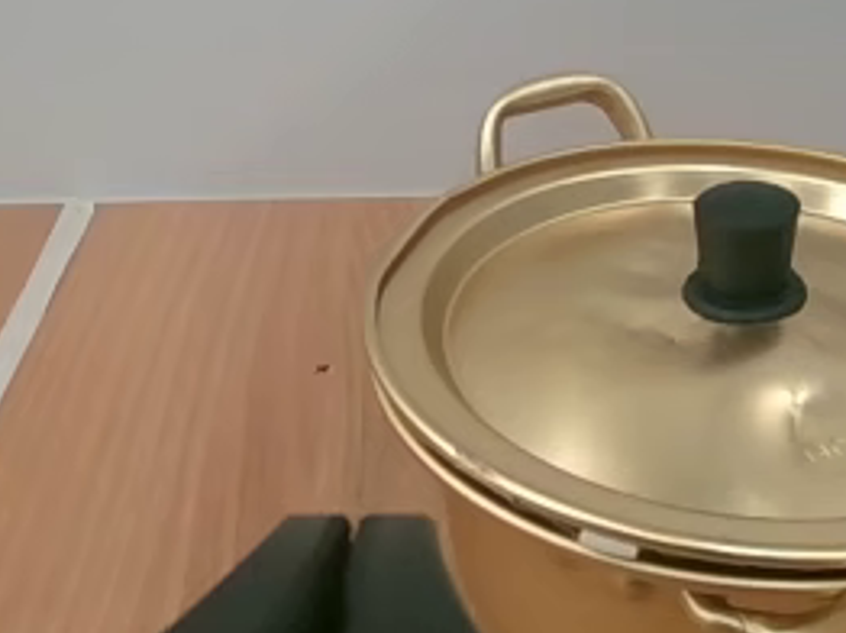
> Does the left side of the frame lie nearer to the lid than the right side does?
no
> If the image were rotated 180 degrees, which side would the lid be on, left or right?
left
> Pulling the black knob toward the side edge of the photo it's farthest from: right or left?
left
